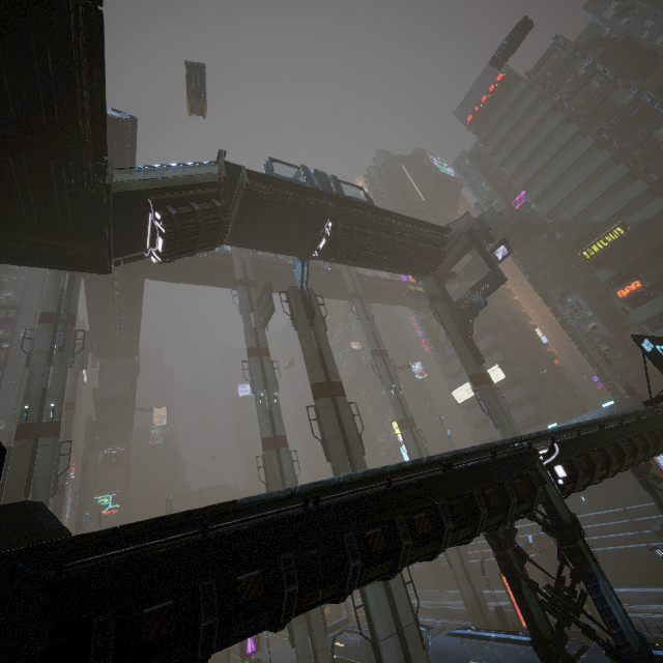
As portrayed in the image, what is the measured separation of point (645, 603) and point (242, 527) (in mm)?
37456

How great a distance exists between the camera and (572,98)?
45.8 metres

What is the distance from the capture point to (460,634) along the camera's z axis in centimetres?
1719

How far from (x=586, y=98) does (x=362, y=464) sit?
2225 inches

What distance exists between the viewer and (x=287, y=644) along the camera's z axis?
157 feet

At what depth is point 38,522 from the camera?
344 inches

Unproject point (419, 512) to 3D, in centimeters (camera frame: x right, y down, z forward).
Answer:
(222, 458, 840)

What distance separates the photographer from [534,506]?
980 centimetres

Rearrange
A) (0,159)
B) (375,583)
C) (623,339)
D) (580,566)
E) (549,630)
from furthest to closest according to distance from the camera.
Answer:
(623,339) > (375,583) > (0,159) > (549,630) > (580,566)

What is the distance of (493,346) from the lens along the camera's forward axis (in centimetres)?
5466

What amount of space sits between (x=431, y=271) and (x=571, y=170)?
99.8 feet

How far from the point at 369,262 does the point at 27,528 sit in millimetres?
23305

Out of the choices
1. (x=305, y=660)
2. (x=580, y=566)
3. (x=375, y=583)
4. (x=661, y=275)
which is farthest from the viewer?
(x=661, y=275)

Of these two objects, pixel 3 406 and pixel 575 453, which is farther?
pixel 3 406

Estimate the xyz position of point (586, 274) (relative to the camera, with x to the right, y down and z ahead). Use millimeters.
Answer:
(33629, -7572, 43656)

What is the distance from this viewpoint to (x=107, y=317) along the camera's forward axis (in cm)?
4244

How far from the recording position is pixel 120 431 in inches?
2598

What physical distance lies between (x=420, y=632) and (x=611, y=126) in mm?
54930

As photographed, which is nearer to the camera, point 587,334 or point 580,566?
point 580,566

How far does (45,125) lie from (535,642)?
24.2 metres

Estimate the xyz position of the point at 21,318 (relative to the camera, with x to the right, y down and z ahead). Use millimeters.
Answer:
(-39894, -1665, 42625)

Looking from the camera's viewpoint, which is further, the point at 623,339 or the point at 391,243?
the point at 623,339

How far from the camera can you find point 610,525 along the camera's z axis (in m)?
30.4
